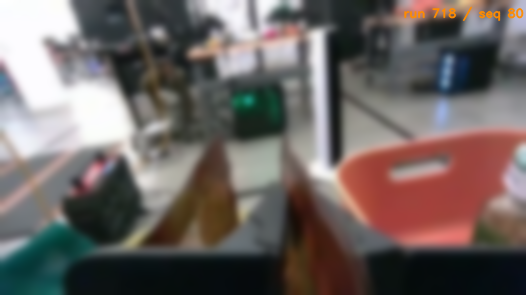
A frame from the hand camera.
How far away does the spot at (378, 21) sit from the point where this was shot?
Around 3.1 metres
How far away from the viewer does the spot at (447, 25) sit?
Around 3.0 metres
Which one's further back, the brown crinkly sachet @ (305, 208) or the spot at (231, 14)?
The spot at (231, 14)
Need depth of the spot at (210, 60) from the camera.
Around 2.7 metres
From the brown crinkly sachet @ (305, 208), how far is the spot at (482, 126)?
Around 2.9 metres
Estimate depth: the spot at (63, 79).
Around 5.2 metres
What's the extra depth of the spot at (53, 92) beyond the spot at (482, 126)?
Around 2.7 metres
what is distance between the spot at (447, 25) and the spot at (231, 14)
Around 2.7 metres
